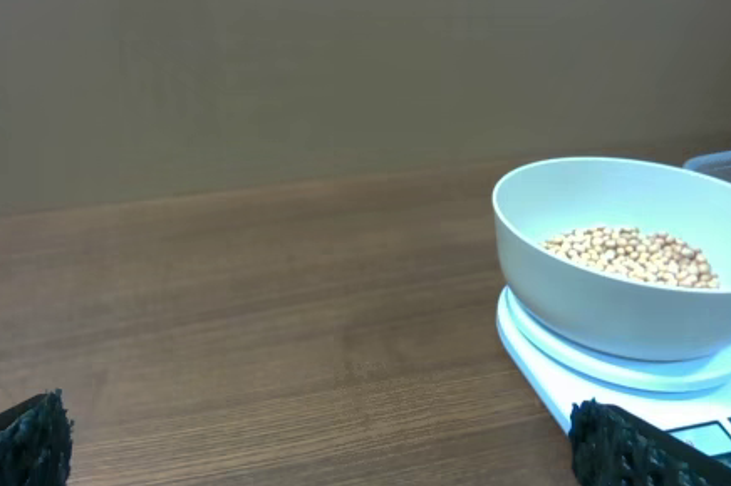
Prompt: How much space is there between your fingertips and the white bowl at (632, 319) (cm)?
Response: Roughly 22.7 centimetres.

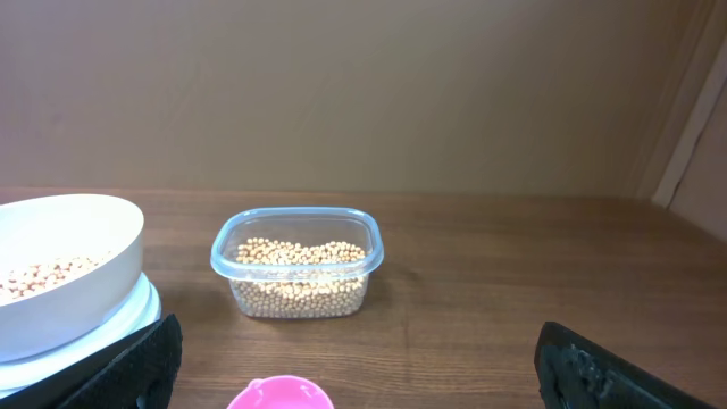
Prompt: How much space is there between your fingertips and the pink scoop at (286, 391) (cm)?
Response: Roughly 19.3 centimetres.

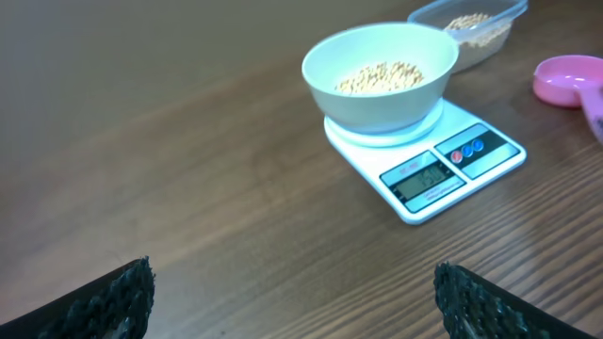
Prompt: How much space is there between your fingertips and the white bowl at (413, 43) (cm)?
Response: Roughly 36.6 centimetres.

